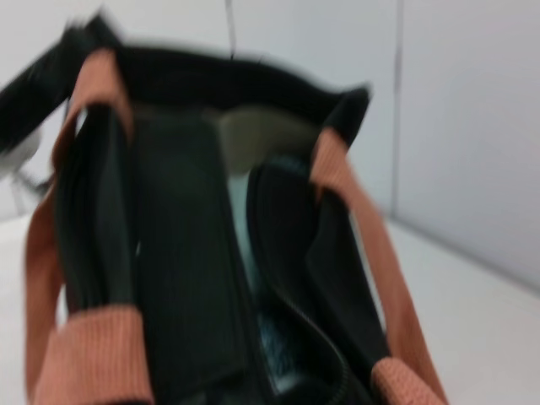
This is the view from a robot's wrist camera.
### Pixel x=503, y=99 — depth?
Roughly 50.4 cm.

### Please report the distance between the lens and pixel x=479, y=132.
Roughly 53.9 cm.

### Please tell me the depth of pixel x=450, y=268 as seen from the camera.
Roughly 57.1 cm.

